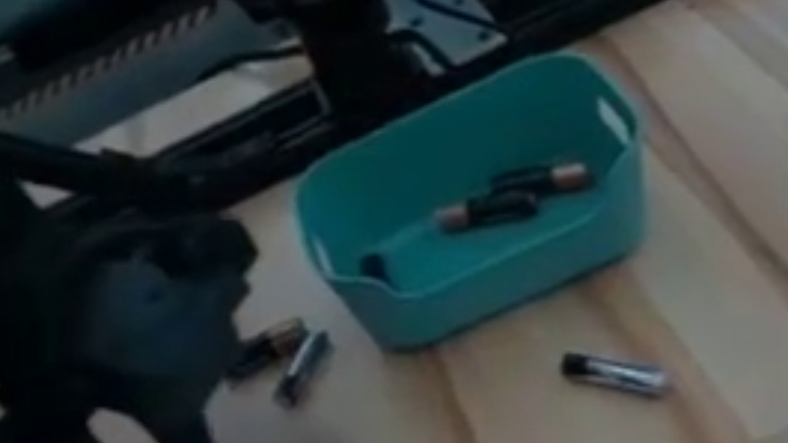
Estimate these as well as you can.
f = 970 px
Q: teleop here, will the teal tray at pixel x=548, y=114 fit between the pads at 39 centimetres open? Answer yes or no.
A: yes
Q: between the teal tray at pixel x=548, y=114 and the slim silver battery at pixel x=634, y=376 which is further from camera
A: teal tray
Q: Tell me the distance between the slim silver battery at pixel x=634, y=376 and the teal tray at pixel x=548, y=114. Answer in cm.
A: 16.0
